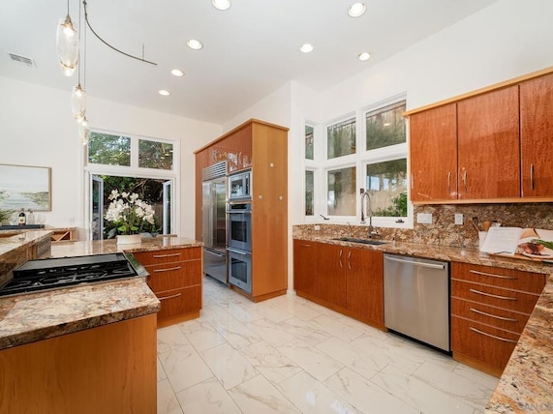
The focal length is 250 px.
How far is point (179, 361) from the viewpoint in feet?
6.87

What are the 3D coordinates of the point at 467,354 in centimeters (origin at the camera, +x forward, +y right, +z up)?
(188, 150, -116)

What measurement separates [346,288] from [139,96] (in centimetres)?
435

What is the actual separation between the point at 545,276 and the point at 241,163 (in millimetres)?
3200

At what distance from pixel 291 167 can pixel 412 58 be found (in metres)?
1.97

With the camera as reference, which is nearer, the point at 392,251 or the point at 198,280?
the point at 392,251

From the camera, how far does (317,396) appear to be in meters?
1.67

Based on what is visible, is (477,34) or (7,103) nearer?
(477,34)

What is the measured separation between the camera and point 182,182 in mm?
5098

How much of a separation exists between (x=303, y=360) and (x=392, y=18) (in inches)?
131

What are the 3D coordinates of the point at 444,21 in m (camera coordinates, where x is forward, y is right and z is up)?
(2.45, 1.71, 1.89)

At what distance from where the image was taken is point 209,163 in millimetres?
4519

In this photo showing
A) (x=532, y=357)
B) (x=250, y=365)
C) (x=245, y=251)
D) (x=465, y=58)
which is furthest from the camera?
(x=245, y=251)

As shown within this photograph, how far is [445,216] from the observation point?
2487mm

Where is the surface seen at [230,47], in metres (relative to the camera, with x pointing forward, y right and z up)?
(2.93, -0.54, 1.88)

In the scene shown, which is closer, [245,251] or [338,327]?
[338,327]

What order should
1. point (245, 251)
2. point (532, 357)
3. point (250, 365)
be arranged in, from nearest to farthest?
point (532, 357) < point (250, 365) < point (245, 251)

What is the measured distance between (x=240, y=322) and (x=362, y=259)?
151cm

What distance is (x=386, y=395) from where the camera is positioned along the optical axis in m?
1.65

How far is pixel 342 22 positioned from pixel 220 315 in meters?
3.47

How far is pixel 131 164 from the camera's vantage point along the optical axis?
4.63 metres

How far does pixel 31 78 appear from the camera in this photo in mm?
3677

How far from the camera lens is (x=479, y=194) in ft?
6.67
